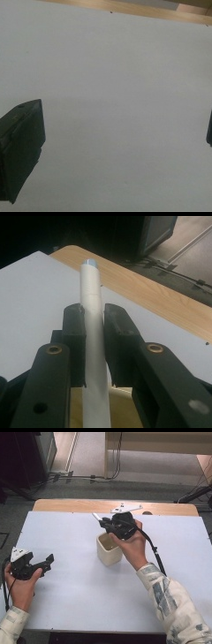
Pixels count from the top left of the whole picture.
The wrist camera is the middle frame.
A string stretched from the surface at 185,312 to the white pen at 93,331 would measure 0.31 metres.
A string stretched from the surface at 62,315 to the surface at 104,339 would measure 0.23 metres.
A string stretched from the surface at 75,320 to the surface at 63,276 would measure 0.32 metres.
A string stretched from the surface at 99,236 to the surface at 180,255 would measure 0.79 metres.
Seen from the camera, the surface at 63,276 lies further off than the white pen at 93,331 by about 0.29 metres.
The surface at 180,255 is farther from the camera than the surface at 75,320 by 1.69 metres.
